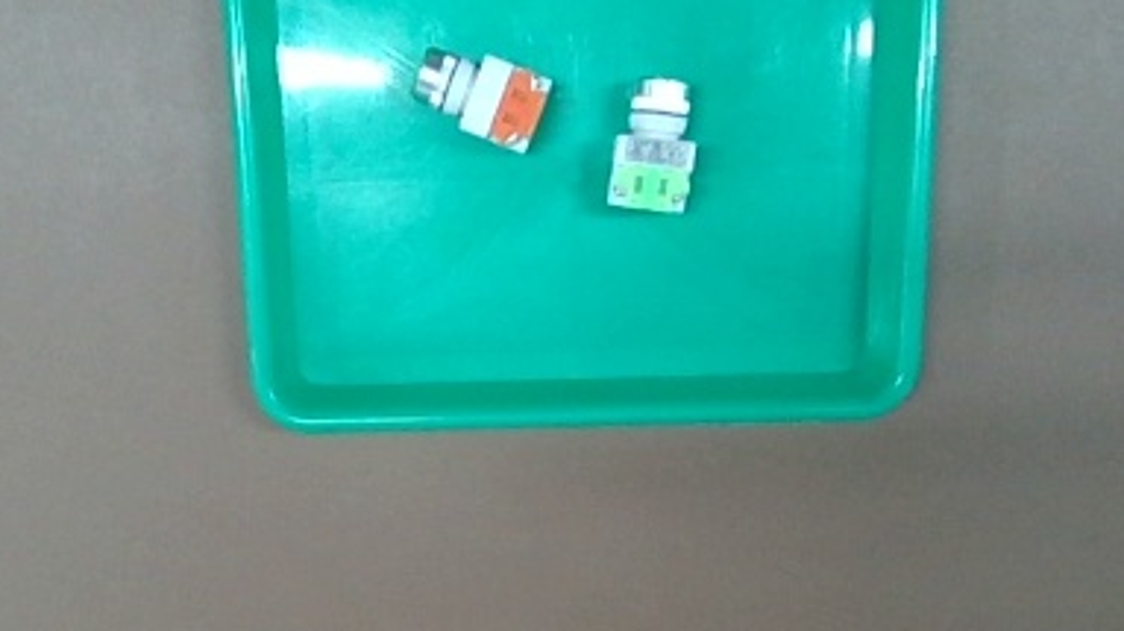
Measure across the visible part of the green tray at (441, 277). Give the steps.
Physical size ≈ 33.6 cm
Edge pixels: (237, 173), (932, 148)
Size in the image = √((932 - 237)² + (173 - 148)²) = 695 px
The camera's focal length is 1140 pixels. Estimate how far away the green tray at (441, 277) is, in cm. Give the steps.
Depth = focal length · physical size / size in the image = 1140 · 33.6 / 695 = 55.1 cm
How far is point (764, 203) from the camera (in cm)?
57.5
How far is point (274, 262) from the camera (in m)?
0.584
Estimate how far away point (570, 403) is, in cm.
58.5
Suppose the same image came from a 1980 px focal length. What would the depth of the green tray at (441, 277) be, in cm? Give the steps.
Depth = focal length · physical size / size in the image = 1980 · 33.6 / 695 = 95.7 cm
